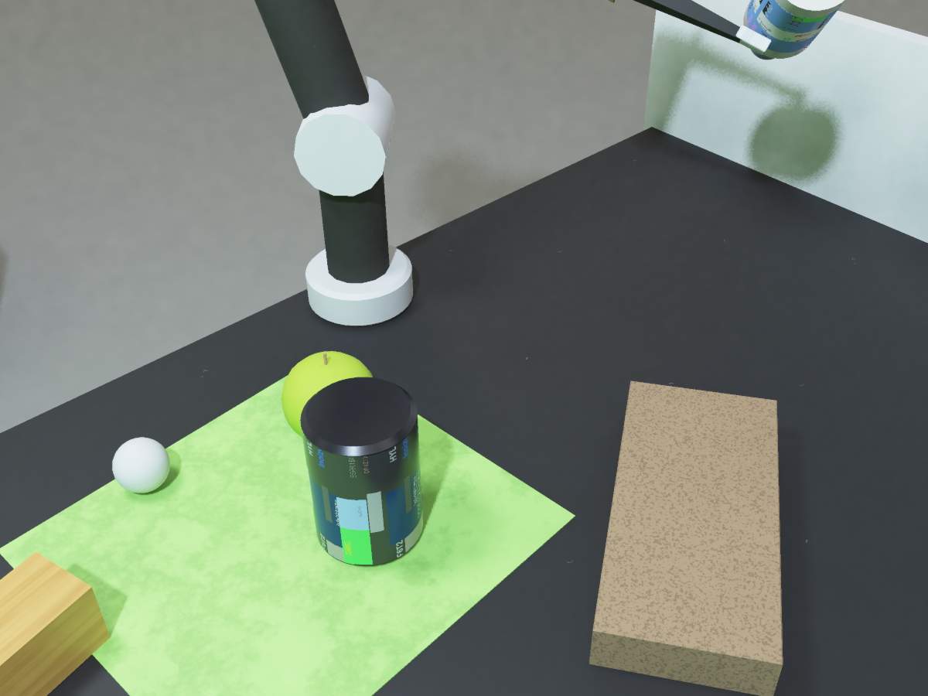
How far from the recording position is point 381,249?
0.881m

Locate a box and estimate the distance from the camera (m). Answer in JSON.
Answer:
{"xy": [694, 543], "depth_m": 0.653}

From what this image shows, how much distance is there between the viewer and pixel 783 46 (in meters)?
0.749

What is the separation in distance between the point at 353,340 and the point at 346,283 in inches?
2.00

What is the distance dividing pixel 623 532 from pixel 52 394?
1422mm

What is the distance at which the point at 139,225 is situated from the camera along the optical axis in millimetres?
2263

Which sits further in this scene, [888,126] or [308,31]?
[888,126]

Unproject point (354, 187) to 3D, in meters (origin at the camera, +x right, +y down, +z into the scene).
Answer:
(-0.088, -0.128, 0.815)

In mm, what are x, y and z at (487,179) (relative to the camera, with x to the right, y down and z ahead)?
(56, -401, 2413)

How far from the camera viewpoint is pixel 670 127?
117.7cm

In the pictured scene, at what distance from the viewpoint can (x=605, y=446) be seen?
30.46 inches

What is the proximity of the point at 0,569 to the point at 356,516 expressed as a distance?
0.821ft

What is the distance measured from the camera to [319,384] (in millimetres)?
736

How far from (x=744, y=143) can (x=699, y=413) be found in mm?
468

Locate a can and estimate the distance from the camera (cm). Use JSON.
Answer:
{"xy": [363, 469], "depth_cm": 62.3}

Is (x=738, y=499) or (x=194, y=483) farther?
(x=194, y=483)

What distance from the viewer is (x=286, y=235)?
222.4 cm

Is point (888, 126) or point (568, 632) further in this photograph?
point (888, 126)

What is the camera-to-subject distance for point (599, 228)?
102.1cm
